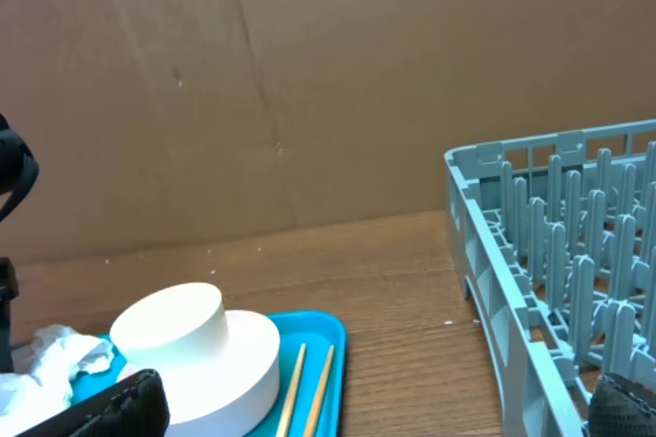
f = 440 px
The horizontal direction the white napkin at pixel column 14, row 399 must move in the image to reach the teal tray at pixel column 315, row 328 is right.
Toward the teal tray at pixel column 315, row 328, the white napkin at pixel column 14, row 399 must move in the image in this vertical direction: up.
